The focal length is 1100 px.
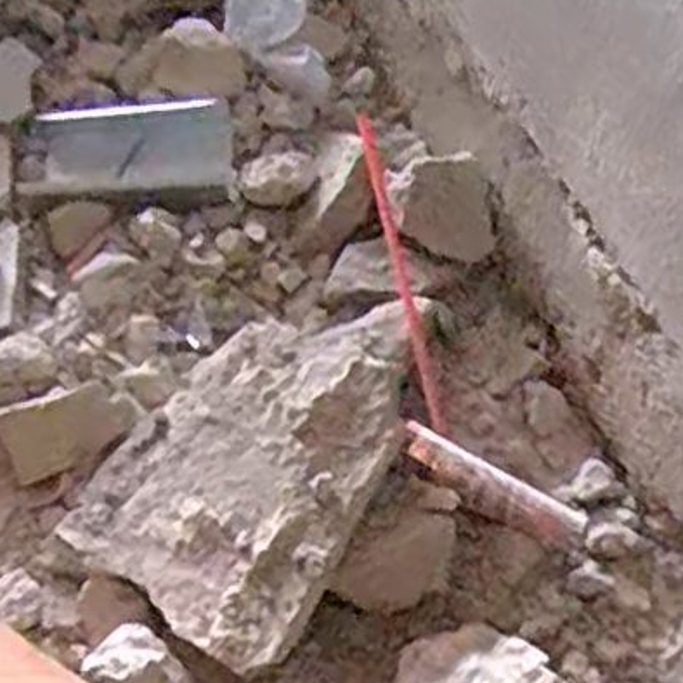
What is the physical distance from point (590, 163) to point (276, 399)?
0.221 metres

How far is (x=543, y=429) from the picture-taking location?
27.61 inches

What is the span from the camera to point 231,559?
0.596 metres

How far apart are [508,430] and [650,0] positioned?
293mm

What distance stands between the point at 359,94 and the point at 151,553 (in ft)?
1.270

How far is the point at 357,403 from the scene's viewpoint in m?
0.627

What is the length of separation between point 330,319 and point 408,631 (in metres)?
0.216

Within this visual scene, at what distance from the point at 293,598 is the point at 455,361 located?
19.8 centimetres

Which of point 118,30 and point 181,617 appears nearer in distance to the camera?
point 181,617

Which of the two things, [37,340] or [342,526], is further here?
[37,340]

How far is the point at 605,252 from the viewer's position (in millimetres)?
603

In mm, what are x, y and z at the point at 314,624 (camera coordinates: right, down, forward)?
(-14, 151, 587)

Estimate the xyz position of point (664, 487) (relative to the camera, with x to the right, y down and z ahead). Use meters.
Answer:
(0.186, 0.084, 0.635)

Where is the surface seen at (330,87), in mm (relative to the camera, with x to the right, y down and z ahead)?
(-8, -190, 823)

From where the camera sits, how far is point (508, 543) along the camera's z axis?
0.640m

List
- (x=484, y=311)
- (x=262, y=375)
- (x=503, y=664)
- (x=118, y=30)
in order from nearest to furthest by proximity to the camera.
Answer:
(x=503, y=664), (x=262, y=375), (x=484, y=311), (x=118, y=30)

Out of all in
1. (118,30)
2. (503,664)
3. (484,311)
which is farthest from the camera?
(118,30)

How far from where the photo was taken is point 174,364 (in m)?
0.698

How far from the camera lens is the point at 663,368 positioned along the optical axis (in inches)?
23.02

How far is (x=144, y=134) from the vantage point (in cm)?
81.5

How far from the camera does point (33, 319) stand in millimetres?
710

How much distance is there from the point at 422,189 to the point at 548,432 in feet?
0.587

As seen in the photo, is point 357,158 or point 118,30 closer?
point 357,158
